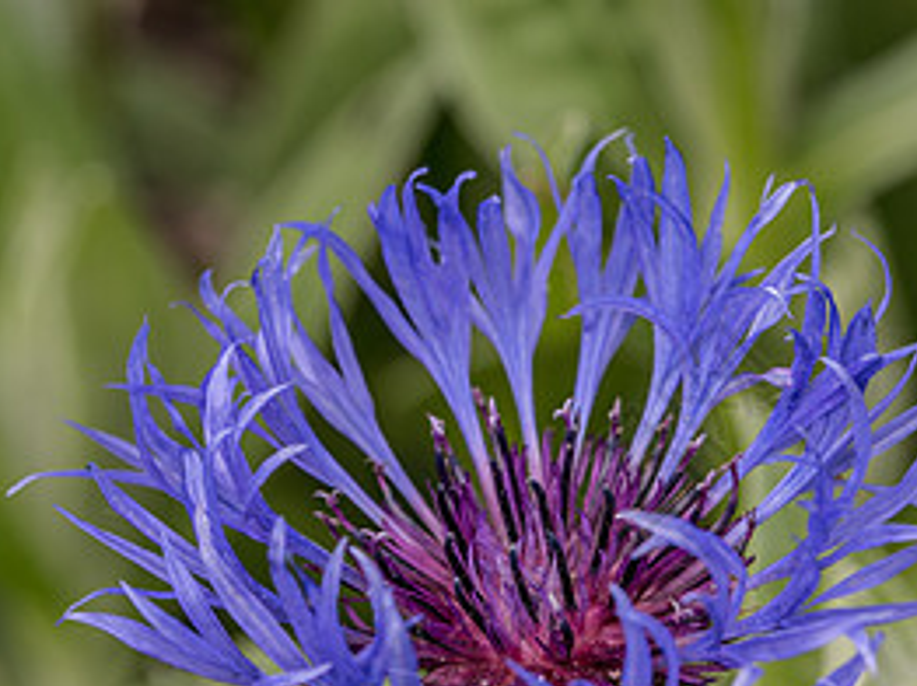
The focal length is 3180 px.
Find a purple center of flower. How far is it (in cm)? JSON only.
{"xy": [547, 575], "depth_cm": 19.6}
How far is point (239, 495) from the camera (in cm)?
19.0
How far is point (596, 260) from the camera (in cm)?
20.2
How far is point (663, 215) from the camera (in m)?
0.196
